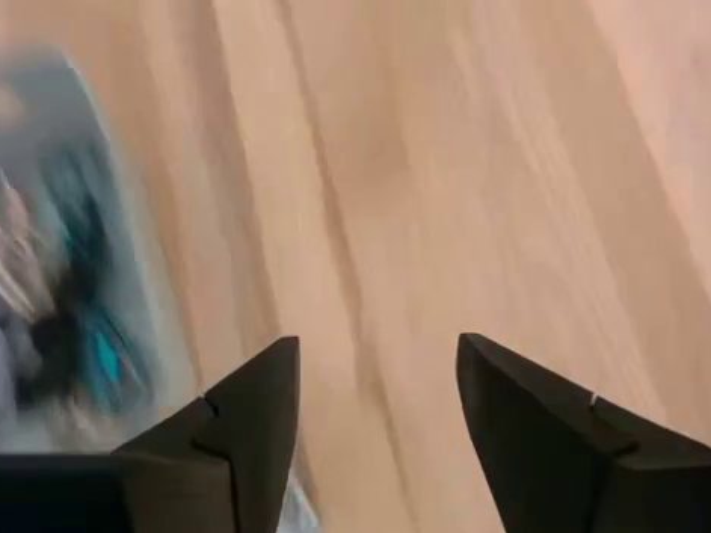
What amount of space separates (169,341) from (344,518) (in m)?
0.128

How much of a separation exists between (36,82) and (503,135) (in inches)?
9.69

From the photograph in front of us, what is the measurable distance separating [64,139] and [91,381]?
0.129 m

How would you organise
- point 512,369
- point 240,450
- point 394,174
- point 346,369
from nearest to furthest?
point 240,450
point 512,369
point 346,369
point 394,174

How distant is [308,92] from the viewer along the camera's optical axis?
293 mm

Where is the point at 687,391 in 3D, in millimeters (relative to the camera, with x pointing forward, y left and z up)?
(261, -173, -65)

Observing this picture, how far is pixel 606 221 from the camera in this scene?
280 mm

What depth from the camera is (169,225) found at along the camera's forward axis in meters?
0.272

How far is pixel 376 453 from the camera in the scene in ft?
0.821

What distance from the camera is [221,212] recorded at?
0.902 feet

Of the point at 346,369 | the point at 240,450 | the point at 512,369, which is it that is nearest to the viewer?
the point at 240,450

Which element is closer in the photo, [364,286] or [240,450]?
[240,450]

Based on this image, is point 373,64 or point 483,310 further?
point 373,64

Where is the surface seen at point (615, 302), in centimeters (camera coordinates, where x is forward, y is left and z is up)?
(27.0, -14.0, -2.0)

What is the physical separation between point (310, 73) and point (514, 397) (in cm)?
26.2

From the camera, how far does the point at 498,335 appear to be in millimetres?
265

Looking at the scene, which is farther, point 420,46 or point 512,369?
point 420,46

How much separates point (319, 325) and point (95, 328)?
12.0 centimetres

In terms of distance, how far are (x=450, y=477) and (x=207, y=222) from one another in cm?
18.9

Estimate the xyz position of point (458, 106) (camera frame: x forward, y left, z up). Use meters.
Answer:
(0.293, -0.060, 0.095)

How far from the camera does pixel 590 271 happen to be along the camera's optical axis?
0.273 metres

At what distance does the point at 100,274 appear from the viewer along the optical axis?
258 mm

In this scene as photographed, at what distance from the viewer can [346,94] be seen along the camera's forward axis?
293mm
